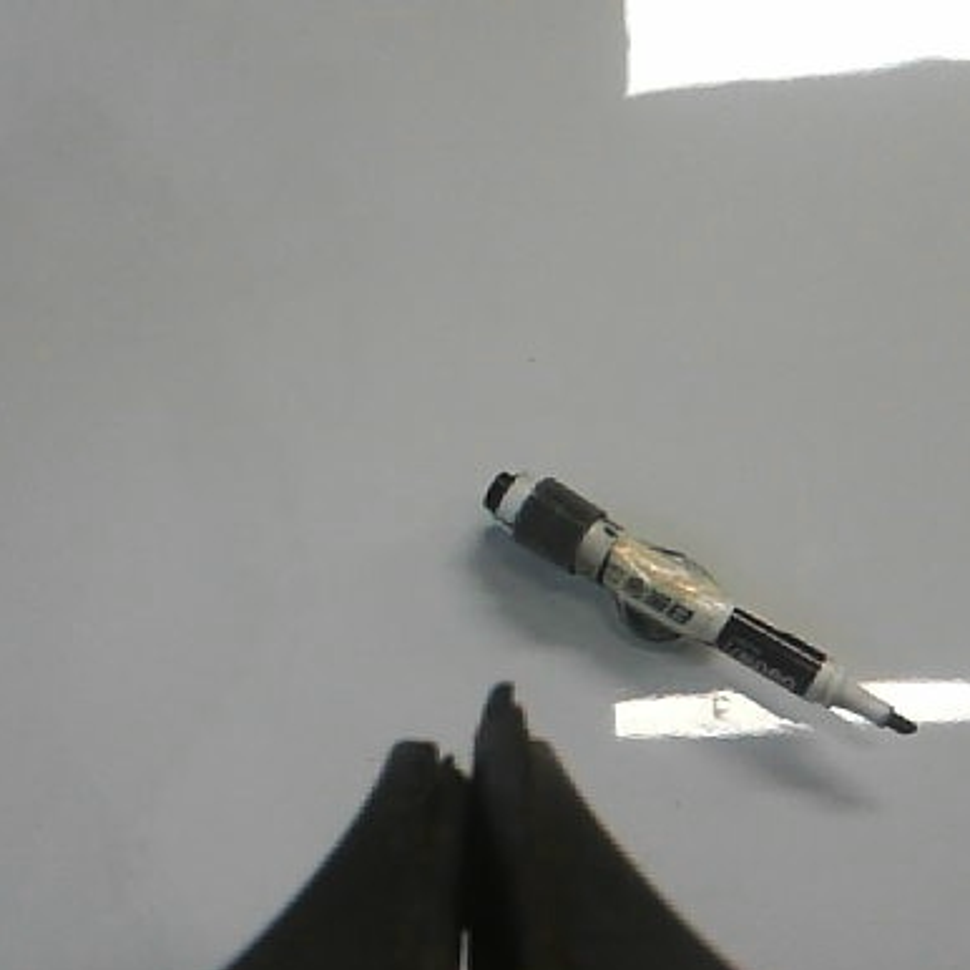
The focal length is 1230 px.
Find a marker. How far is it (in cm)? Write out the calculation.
Pixel: (689, 601)
Edges: (495, 477), (829, 710)
Size in pixels = √((829 - 495)² + (710 - 477)²) = 407 px
Actual size ≈ 11.8 cm
Distance = focal length · actual size / size in pixels = 1230 · 11.8 / 407 = 35.7 cm
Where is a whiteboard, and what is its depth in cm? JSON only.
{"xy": [76, 378], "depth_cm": 40.7}
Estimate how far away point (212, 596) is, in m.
0.388
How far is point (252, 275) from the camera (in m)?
0.412
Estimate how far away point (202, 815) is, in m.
0.373
